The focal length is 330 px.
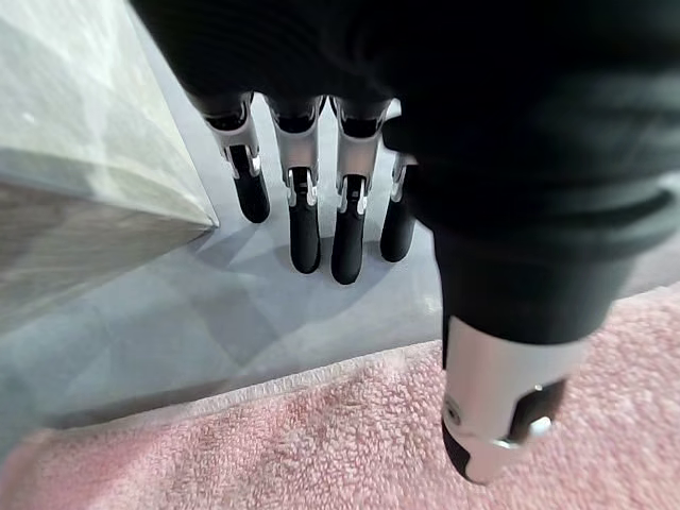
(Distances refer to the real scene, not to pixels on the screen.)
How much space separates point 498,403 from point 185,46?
4.49 inches

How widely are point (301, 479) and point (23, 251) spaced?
13.2 cm

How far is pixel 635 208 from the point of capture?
58mm

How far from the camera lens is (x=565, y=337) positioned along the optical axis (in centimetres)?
7.5

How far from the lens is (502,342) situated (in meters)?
0.077

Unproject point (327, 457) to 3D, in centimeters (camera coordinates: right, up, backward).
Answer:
(-0.9, -8.1, -14.8)

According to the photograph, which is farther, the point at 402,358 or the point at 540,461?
the point at 402,358

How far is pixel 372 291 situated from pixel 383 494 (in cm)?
9.1

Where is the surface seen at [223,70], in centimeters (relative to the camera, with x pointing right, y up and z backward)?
(-3.0, 5.0, -8.2)

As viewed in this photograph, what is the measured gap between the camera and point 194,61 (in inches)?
3.12

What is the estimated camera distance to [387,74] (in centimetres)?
6.2

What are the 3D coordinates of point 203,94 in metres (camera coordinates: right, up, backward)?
(-0.041, 0.052, -0.096)

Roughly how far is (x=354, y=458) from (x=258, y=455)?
0.047 m

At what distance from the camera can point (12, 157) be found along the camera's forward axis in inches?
2.65

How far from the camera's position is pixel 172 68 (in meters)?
0.085

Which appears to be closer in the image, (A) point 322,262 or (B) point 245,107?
(B) point 245,107

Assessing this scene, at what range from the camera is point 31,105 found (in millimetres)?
77

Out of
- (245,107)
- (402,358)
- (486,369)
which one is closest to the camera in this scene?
(486,369)

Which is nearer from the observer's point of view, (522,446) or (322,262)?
(522,446)

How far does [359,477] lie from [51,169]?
14.7 cm

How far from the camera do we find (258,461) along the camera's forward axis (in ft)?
0.510

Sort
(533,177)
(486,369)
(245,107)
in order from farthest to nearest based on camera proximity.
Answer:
(245,107), (486,369), (533,177)

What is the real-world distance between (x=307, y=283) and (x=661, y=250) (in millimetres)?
172
